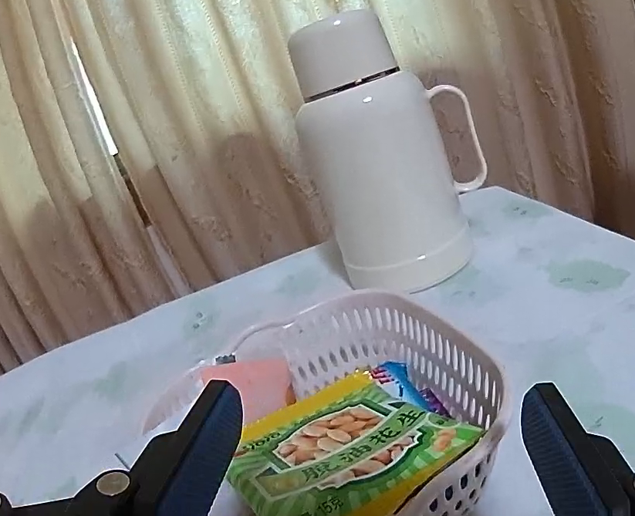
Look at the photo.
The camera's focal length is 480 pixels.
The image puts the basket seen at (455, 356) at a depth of 21.4 cm.
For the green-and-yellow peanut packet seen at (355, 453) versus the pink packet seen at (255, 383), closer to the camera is the green-and-yellow peanut packet.
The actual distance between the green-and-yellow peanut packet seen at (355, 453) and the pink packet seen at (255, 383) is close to 7.3 cm.
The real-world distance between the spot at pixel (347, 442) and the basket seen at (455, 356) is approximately 7.2 cm.
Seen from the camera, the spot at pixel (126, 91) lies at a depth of 84.4 cm.
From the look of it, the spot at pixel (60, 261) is 97.3 cm from the camera.
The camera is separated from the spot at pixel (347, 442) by 17.3 cm.
